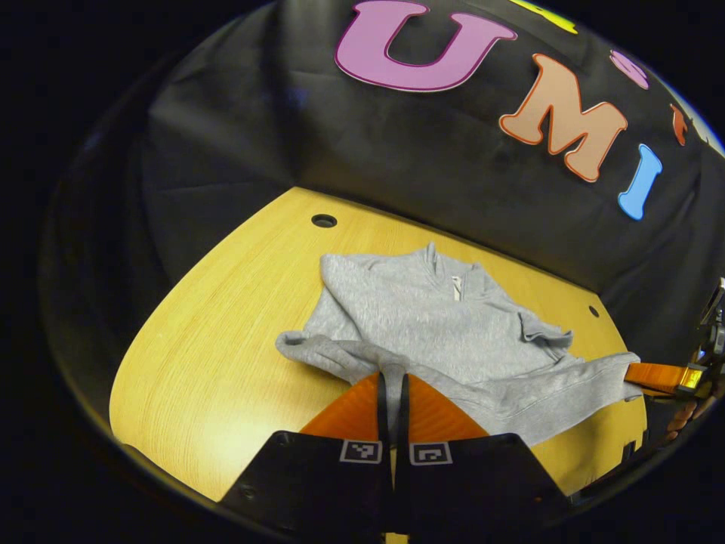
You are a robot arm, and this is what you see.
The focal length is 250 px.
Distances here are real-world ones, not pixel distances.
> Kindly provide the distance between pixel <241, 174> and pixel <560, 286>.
91.8 cm.
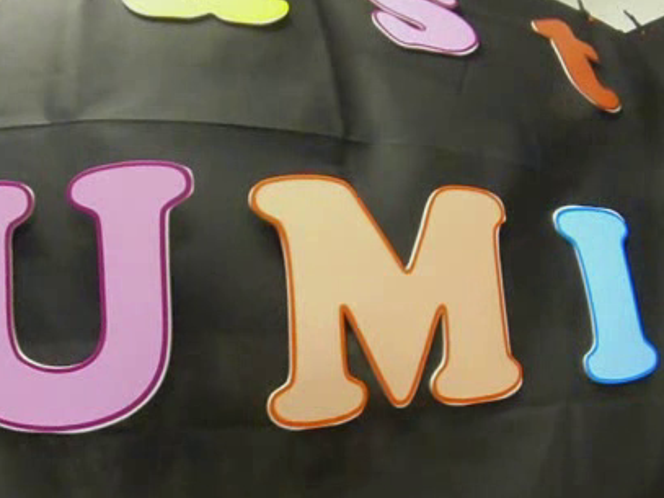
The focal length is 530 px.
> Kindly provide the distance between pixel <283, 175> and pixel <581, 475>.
55.2 cm.
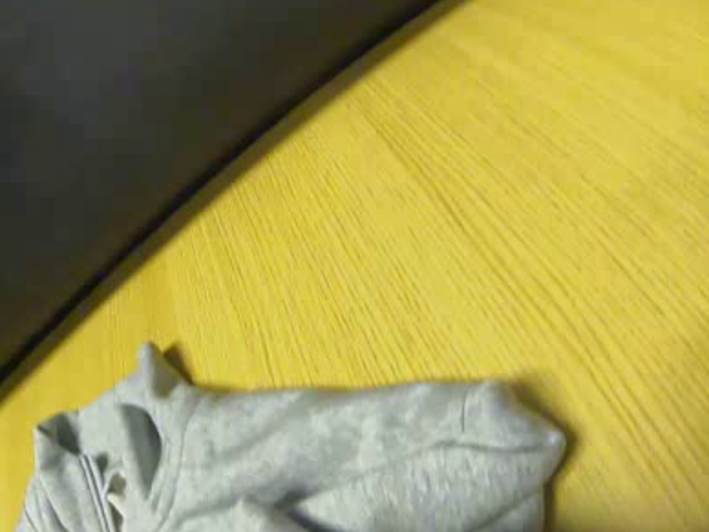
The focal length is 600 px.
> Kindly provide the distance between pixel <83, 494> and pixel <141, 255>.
21.3 cm.
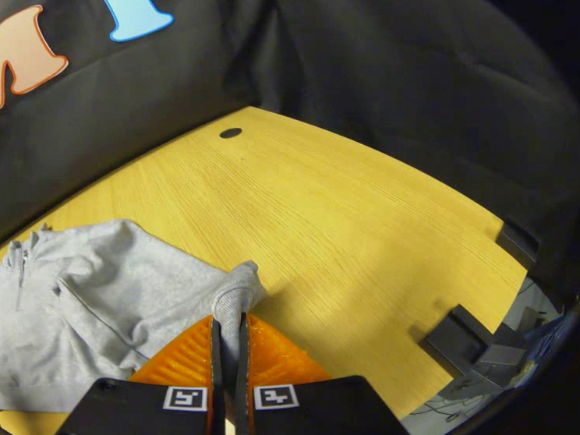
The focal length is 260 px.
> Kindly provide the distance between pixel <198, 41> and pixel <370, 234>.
66.1 cm.
